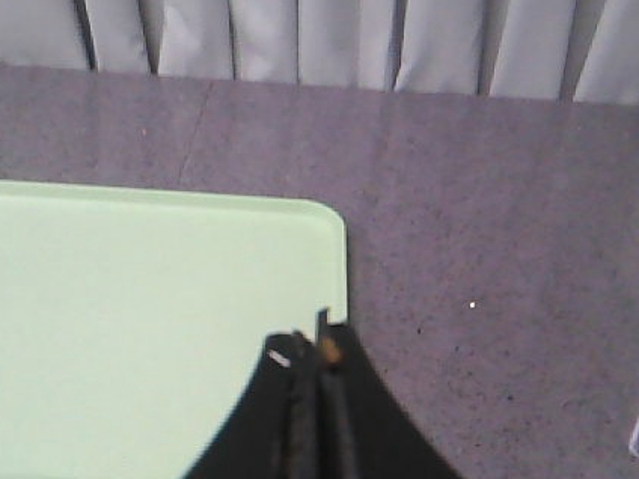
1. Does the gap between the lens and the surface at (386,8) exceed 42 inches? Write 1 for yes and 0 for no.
0
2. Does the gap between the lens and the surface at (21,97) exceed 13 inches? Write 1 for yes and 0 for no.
1
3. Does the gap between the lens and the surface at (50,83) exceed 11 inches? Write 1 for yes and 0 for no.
1
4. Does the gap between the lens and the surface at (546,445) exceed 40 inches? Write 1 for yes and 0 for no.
0
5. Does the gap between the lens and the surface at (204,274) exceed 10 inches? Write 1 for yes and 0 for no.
1
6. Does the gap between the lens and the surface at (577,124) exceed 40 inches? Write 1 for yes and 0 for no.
0
